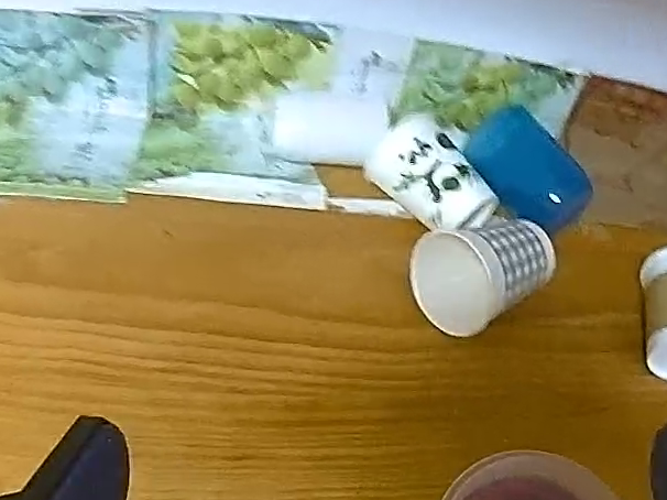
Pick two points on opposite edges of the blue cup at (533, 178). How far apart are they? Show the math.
Real size ≈ 11.1 cm
Edges: (482, 121), (574, 223)
Apparent size = √((574 - 482)² + (223 - 121)²) = 137 px
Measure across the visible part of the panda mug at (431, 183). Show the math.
Real size ≈ 6.2 cm
Edges: (406, 213), (461, 149)
Apparent size = √((461 - 406)² + (213 - 149)²) = 84 px
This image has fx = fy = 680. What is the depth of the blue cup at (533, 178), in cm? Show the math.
Depth = focal length × real size / apparent size = 680 × 11.1 / 137 = 55.1 cm
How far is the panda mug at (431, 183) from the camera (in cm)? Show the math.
Depth = focal length × real size / apparent size = 680 × 6.2 / 84 = 50.2 cm
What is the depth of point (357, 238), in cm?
50.2
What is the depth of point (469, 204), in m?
0.48
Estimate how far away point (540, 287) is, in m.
0.51
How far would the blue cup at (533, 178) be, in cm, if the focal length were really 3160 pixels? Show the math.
Depth = focal length × real size / apparent size = 3160 × 11.1 / 137 = 256.0 cm
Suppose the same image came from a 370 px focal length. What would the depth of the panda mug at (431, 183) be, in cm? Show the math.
Depth = focal length × real size / apparent size = 370 × 6.2 / 84 = 27.3 cm
